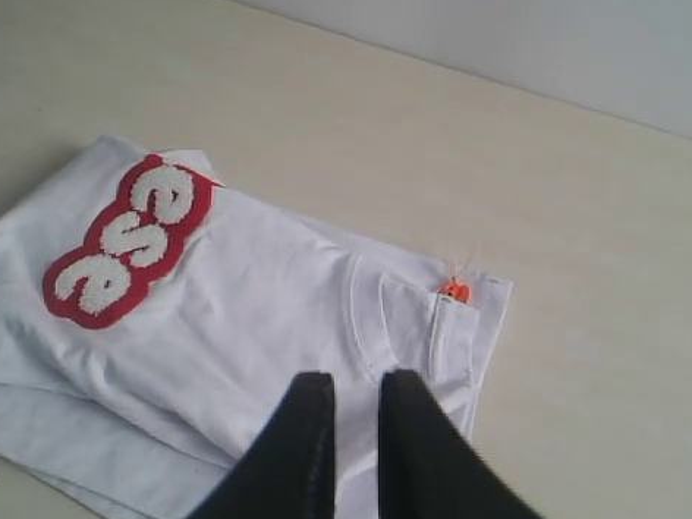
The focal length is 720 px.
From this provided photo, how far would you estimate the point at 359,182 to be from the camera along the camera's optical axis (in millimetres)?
553

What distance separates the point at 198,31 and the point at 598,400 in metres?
0.486

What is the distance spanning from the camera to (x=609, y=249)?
51.8 centimetres

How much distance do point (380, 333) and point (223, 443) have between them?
112mm

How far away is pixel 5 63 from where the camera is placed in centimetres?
63.6

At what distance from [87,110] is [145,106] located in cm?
4.7

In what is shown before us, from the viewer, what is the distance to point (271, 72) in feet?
2.110

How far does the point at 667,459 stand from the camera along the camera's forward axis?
0.414 m

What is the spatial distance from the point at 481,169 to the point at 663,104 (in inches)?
6.41

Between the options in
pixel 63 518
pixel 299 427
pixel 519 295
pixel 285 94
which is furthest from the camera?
pixel 285 94

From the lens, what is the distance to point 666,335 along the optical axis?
0.471m

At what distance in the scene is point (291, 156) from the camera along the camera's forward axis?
571 millimetres

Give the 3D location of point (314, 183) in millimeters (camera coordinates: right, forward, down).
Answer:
(-24, 550, -58)

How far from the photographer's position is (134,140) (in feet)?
1.891

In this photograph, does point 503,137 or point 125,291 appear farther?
point 503,137

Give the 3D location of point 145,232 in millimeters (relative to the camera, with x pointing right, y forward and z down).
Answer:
(-129, 469, -18)

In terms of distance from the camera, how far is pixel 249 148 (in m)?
0.574

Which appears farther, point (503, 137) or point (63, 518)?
point (503, 137)

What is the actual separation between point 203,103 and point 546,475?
399mm

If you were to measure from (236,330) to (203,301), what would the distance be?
2.9 cm

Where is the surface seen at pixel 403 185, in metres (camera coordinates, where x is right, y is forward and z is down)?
(0.045, 0.553, -0.057)

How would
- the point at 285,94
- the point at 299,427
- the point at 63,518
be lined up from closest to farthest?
the point at 299,427, the point at 63,518, the point at 285,94

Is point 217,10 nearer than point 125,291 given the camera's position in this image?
No
